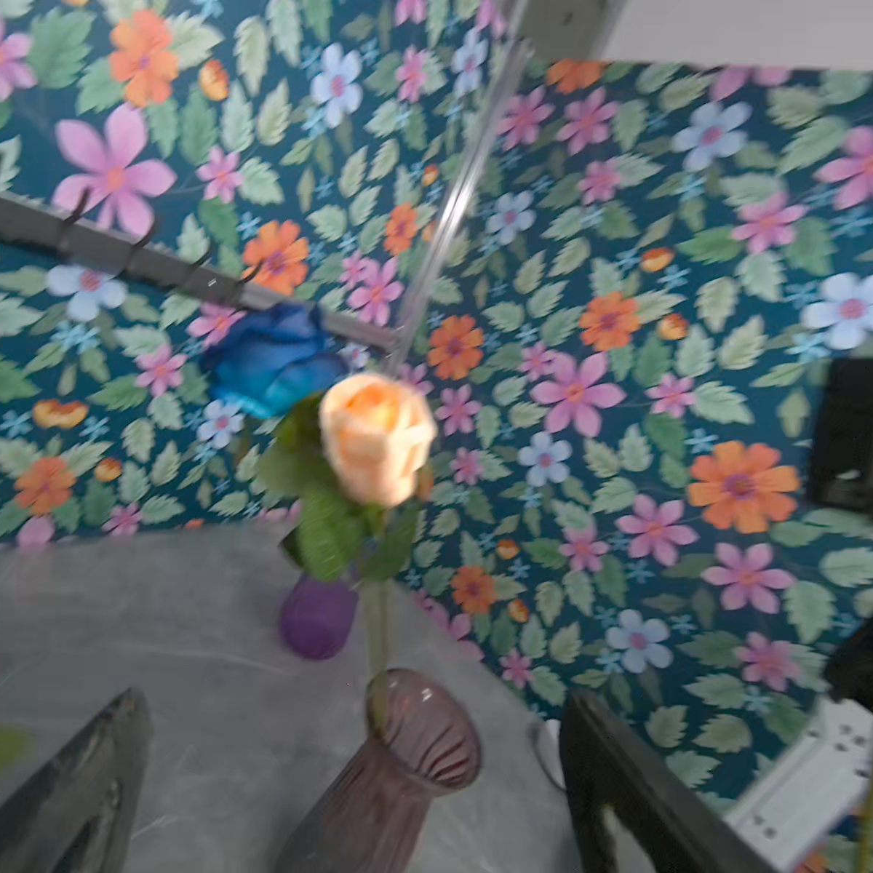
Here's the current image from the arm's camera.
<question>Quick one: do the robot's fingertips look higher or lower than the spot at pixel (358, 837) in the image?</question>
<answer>higher</answer>
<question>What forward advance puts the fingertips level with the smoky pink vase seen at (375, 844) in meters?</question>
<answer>0.136</answer>
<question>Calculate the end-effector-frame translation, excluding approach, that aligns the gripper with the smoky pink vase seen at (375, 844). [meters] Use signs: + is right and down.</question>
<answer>[0.009, 0.331]</answer>
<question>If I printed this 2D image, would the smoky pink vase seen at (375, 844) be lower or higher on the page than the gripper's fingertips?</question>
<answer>lower</answer>
